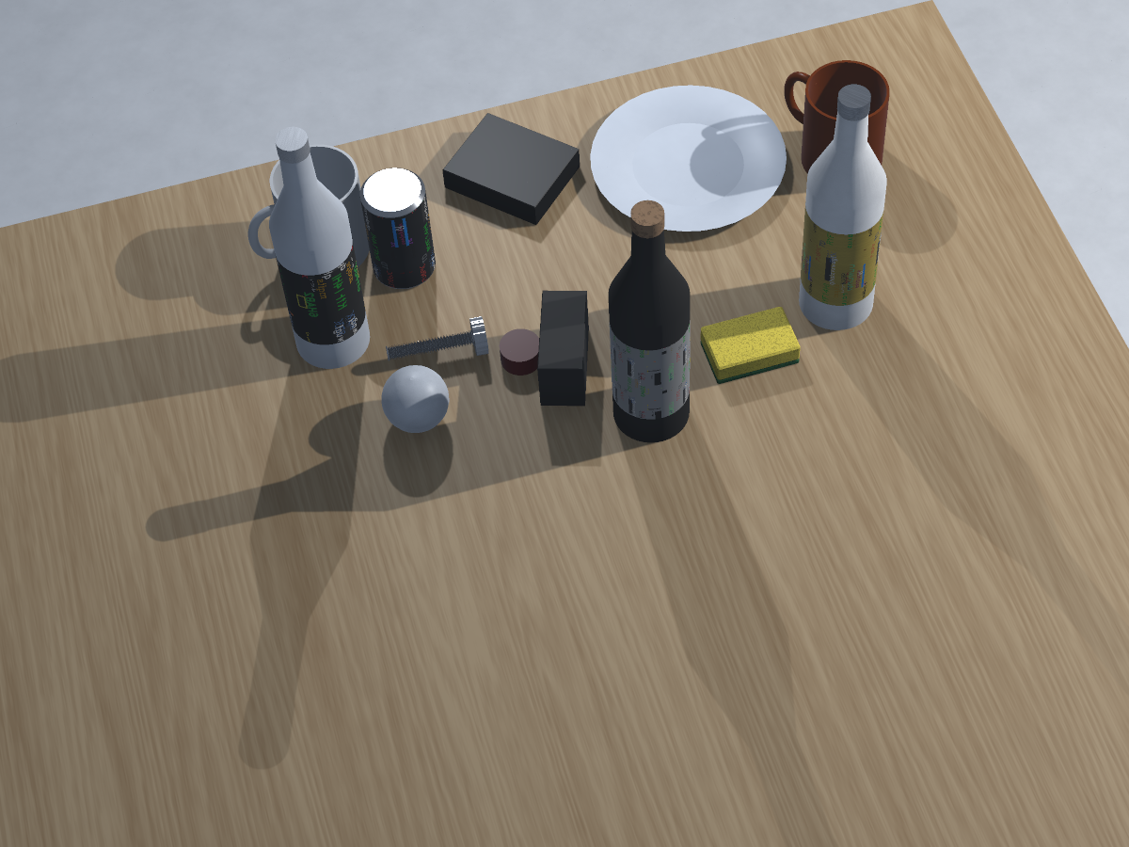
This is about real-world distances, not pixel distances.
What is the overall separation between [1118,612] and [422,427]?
2.242 ft

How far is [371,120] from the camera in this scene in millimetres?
3360

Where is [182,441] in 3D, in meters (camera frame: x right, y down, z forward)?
(-0.380, 0.018, 2.219)

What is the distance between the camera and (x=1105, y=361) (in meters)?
2.227

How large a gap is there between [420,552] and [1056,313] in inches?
27.29

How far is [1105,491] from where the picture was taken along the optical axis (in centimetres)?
213.8

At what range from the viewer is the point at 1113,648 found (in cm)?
203.9

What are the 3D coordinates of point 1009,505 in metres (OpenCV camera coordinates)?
(0.426, 0.079, 2.133)

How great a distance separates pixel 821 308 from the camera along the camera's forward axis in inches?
88.30

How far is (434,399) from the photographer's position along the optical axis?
2169 mm

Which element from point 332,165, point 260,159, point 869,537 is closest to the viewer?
point 869,537

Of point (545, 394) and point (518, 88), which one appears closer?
point (545, 394)

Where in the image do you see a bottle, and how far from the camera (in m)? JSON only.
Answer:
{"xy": [316, 261], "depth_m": 2.126}

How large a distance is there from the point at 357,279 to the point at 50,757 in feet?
1.795

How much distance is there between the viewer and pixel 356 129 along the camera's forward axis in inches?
131.92

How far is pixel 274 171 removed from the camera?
227.6 centimetres

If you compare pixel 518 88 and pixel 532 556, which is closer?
pixel 532 556

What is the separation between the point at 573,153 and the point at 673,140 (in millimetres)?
117
